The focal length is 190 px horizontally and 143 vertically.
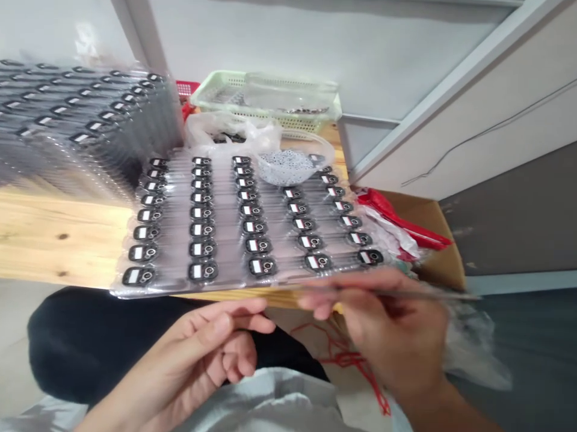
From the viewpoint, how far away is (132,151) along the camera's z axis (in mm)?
251

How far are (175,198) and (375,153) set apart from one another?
813mm

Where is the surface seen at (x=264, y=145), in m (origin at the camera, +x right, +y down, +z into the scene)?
(-0.051, -0.196, 0.395)

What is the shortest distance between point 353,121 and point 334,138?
205mm

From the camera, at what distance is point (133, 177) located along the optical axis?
260 millimetres

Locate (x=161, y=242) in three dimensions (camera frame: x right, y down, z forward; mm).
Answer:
(-161, 47, 213)

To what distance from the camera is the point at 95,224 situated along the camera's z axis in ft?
0.904

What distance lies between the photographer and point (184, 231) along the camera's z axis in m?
0.229

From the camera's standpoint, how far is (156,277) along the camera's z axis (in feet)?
0.621

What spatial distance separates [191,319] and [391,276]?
16.7cm

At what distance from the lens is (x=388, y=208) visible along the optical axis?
0.870 metres

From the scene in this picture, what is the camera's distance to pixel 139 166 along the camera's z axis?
10.50 inches

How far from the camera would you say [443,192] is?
1022 mm

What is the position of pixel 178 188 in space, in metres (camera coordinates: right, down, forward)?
(-0.168, -0.057, 0.264)

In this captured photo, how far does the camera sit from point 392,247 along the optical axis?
2.884ft
